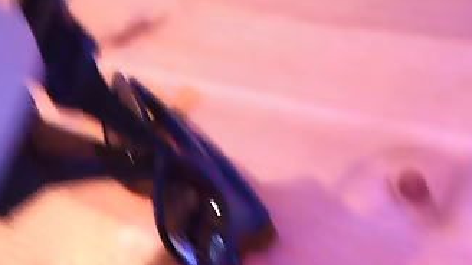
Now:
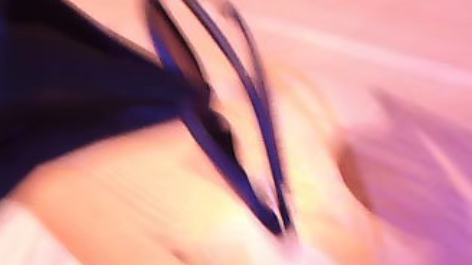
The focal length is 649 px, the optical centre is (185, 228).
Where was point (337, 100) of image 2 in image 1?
[223, 134]
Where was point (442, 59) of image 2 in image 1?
[315, 100]
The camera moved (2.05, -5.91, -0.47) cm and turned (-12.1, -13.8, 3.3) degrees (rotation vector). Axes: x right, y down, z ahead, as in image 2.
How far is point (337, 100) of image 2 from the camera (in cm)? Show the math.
In image 1: (223, 134)
Lens distortion: small
With the camera's turn undone = (223, 134) rotated by (12.1, 13.8, -3.3) degrees = (382, -28)
Disparity in y = -28 - 100 = -128 px
Pixels from centre = -28 - 228 = -256 px
Depth = (focal length × move down - pixels from centre × move ahead) / disparity = (649 × (-5.91) - (-256) × (-0.47)) / (-128) = (-3835.59 - 120.32) / (-128) = -3955.91 / (-128) = 30.9 cm
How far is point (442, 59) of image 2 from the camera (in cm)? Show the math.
In image 1: (315, 100)
Lens distortion: small
With the camera's turn undone = (315, 100) rotated by (12.1, 13.8, -3.3) degrees = (493, -83)
Disparity in y = -83 - 59 = -142 px
Pixels from centre = -83 - 228 = -311 px
Depth = (focal length × move down - pixels from centre × move ahead) / disparity = (649 × (-5.91) - (-311) × (-0.47)) / (-142) = (-3835.59 - 146.17) / (-142) = -3981.76 / (-142) = 28.0 cm
